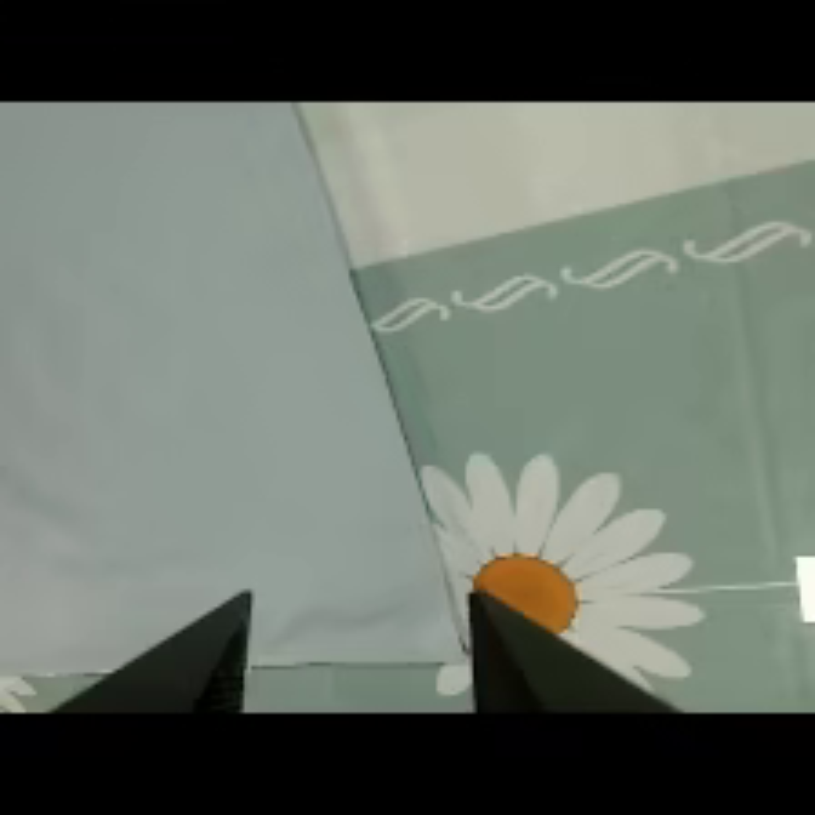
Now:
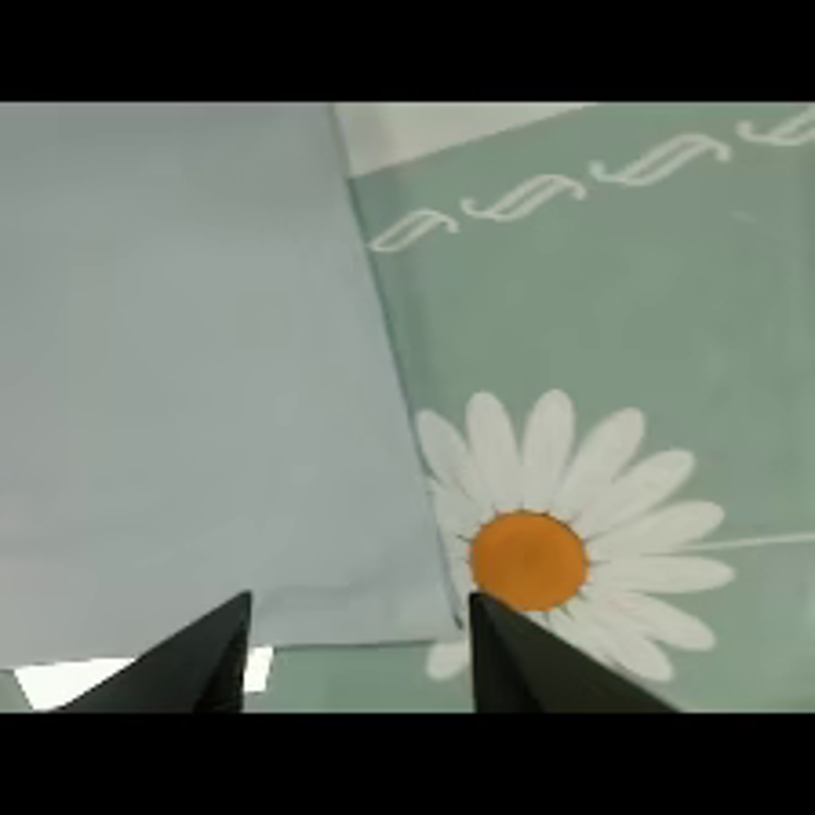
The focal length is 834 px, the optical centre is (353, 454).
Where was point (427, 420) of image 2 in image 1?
[431, 473]
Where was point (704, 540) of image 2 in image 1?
[676, 585]
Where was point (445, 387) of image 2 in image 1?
[444, 449]
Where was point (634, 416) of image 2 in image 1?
[611, 479]
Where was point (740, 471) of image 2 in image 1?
[707, 527]
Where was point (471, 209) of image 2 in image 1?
[460, 300]
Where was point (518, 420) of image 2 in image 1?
[511, 478]
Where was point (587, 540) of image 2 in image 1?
[575, 582]
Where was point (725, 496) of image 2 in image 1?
[695, 548]
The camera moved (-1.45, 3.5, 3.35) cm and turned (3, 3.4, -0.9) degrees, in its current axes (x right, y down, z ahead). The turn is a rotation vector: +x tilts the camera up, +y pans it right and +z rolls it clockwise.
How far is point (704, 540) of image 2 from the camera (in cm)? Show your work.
Same point in image 1: (676, 585)
Lens distortion: small
Without the rotation = (676, 585) rotated by (-3, -3.4, 0.9) degrees = (621, 632)
Shift in y = 632 - 540 = 92 px
Pixels from centre = 632 - 454 = 178 px
Depth = (focal length * move down - pixels from centre * move ahead) / shift = (834 * 3.5 - 178 * 3.35) / 92 = (2919 - 596.3) / 92 = 2322.7 / 92 = 25.2 cm
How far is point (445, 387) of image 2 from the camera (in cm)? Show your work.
Same point in image 1: (444, 449)
Lens distortion: small
Without the rotation = (444, 449) rotated by (-3, -3.4, 0.9) degrees = (394, 494)
Shift in y = 494 - 387 = 107 px
Pixels from centre = 494 - 454 = 40 px
Depth = (focal length * move down - pixels from centre * move ahead) / shift = (834 * 3.5 - 40 * 3.35) / 107 = (2919 - 134) / 107 = 2785 / 107 = 26.0 cm
